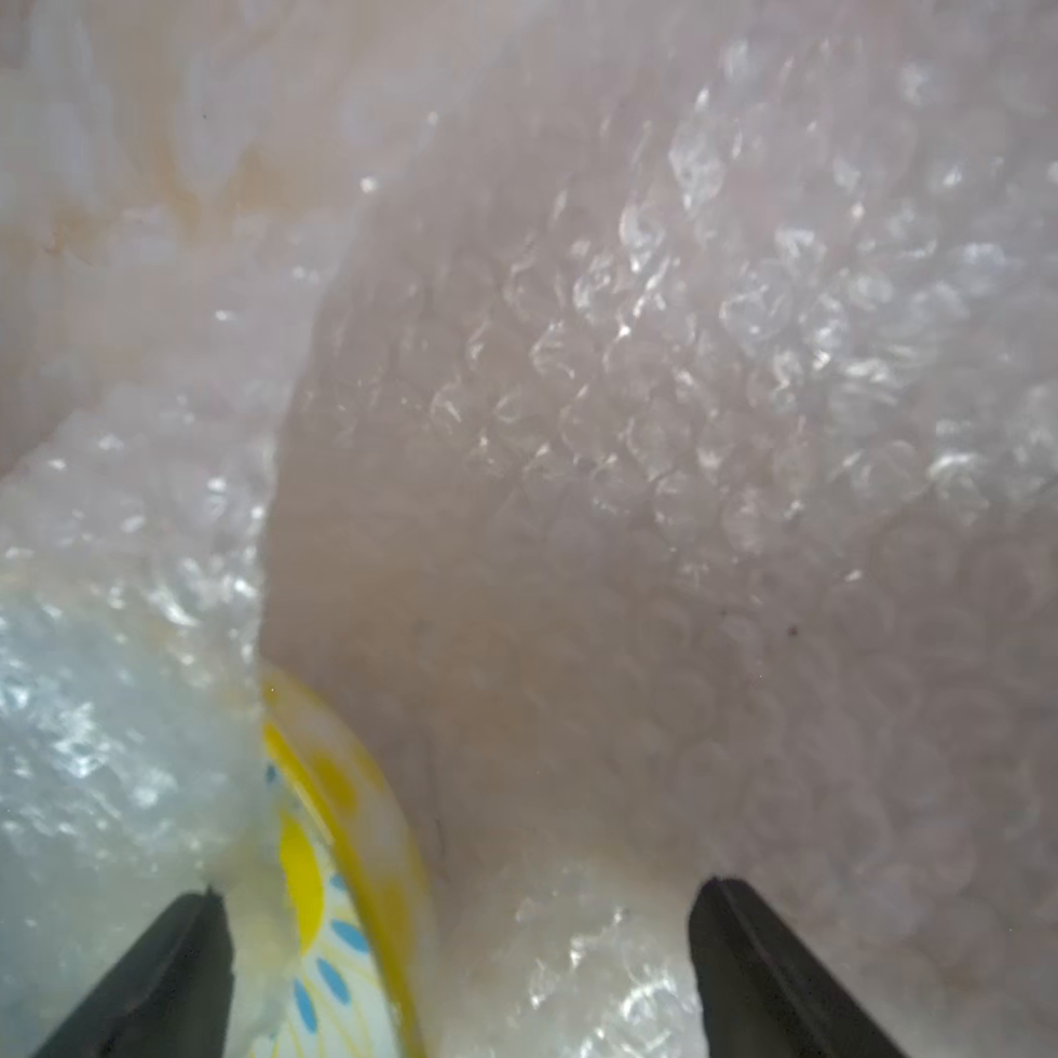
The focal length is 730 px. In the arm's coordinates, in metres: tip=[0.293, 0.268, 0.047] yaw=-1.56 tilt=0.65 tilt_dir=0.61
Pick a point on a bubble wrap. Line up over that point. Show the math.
Bubble wrap: at (900, 513)
Spot straight below the gripper: (547, 843)
Gap right in the picture ~ 0.055 m
Gap up in the picture ~ 0.052 m
Picture right, in the arm's axes = (cos(yaw), sin(yaw)) = (cos(-1.56), sin(-1.56)) = (0.011, -1.000)
Picture up, in the arm's axes = (-sin(yaw), cos(yaw)) = (1.000, 0.011)
Move = gap right * picture right + gap up * picture up = 0.055 * (0.011, -1.000) + 0.052 * (1.000, 0.011) = (0.053, -0.054) m
Goal = tip + move = (0.293, 0.268) + (0.053, -0.054) = (0.346, 0.214) m
Length of the move = sqrt(0.053**2 + (-0.054)**2) = 0.076 m
Lined up to begin with (within 0.02 m)? 0.076 >= 0.02, so no
